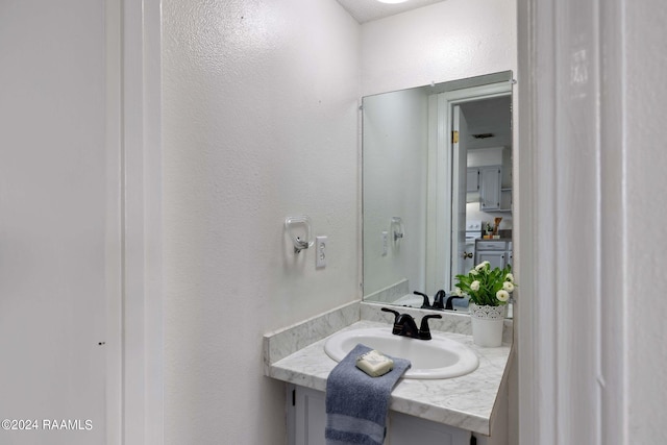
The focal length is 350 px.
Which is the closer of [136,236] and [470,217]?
[136,236]

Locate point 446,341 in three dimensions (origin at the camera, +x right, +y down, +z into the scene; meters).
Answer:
(0.43, 0.45, 1.33)

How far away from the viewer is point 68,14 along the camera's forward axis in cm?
80

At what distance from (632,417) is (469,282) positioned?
46.0 inches

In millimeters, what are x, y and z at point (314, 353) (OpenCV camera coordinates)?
(-68, 463, 1241)

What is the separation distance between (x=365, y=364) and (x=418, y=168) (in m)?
0.94

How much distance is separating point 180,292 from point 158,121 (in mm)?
413

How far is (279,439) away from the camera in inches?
47.6

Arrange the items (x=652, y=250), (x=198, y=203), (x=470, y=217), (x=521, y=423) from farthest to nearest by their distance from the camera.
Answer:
(x=470, y=217)
(x=198, y=203)
(x=521, y=423)
(x=652, y=250)

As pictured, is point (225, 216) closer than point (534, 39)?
No

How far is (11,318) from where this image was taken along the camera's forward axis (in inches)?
34.1

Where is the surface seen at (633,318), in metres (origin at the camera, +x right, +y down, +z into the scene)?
(0.25, 0.08, 0.29)

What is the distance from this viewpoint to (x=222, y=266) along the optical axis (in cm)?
100

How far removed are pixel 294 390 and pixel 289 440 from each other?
189 millimetres

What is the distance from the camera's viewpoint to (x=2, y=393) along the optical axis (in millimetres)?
873

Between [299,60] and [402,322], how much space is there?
1.09 m

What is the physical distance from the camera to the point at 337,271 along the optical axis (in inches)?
60.9

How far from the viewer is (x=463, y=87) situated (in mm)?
1506

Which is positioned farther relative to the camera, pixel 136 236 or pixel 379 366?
pixel 379 366

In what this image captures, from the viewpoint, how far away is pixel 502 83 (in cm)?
143

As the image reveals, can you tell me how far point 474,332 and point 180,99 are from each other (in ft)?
4.16

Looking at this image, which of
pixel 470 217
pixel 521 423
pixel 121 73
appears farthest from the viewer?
pixel 470 217

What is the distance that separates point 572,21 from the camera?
305 mm
